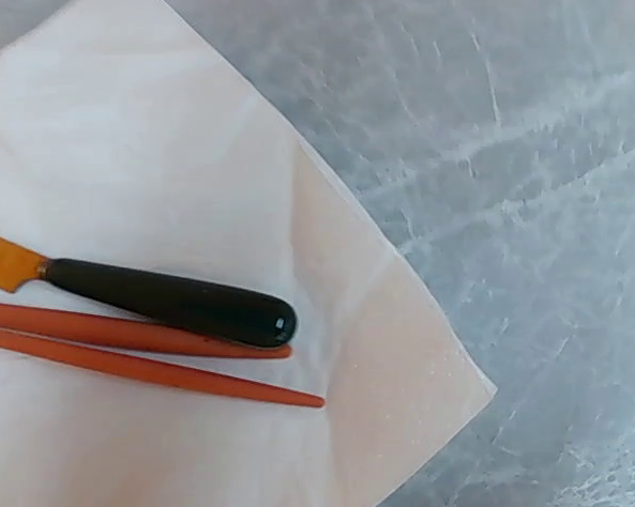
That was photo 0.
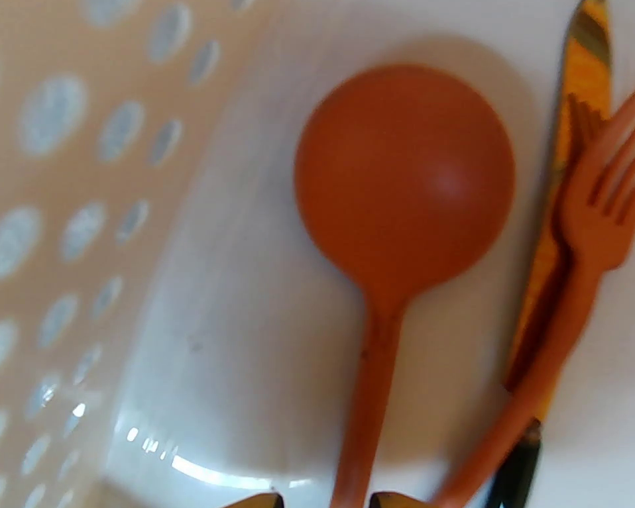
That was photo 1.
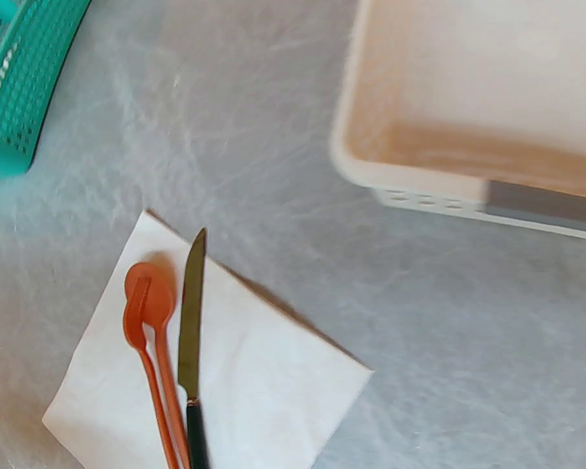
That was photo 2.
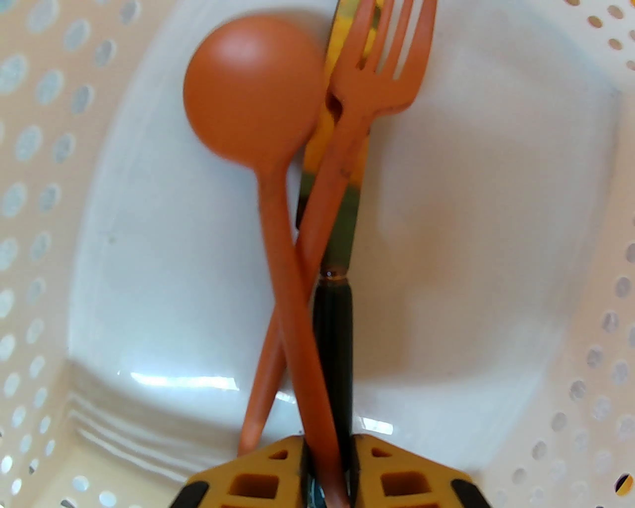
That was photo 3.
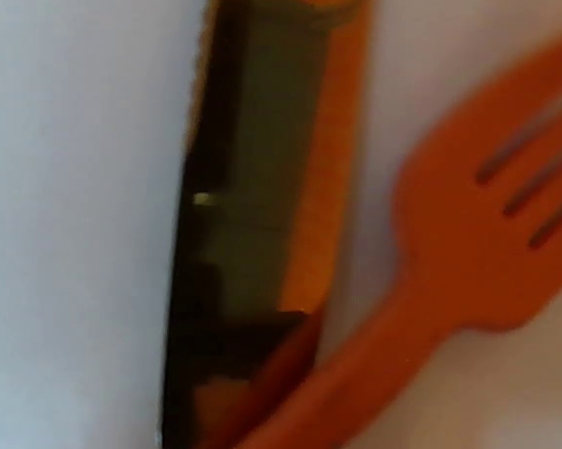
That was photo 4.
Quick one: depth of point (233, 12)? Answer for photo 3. 7.7 cm
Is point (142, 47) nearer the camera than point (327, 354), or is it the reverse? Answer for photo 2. point (327, 354)
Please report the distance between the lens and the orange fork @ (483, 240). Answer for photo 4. 6.8 cm
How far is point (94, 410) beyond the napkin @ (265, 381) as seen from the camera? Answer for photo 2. 3.8 cm
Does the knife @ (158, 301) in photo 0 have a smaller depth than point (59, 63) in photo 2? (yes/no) yes
